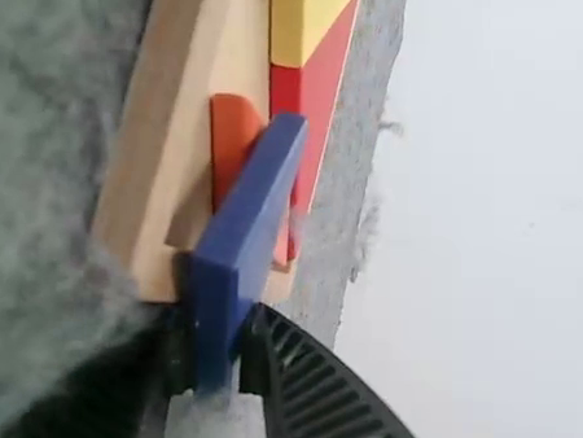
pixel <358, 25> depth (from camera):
27.3 cm
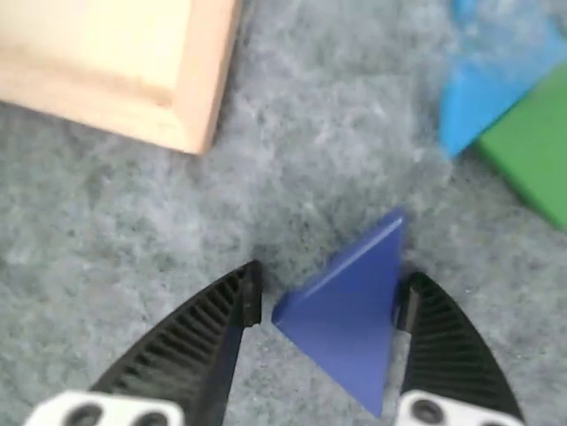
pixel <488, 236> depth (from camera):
10.9 cm
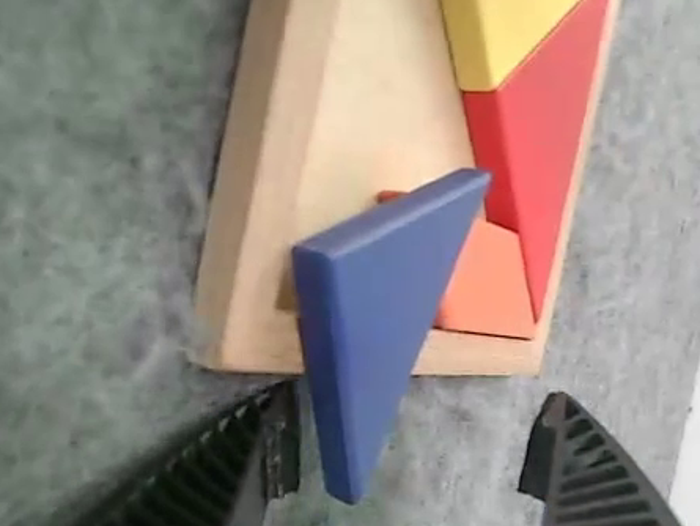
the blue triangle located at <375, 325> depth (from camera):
11.8 cm
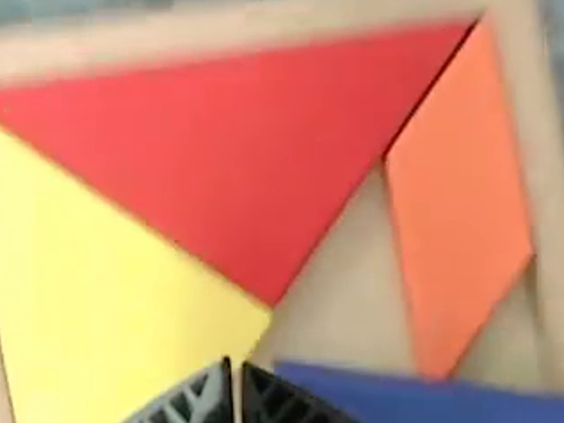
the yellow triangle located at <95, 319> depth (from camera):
14.7 cm
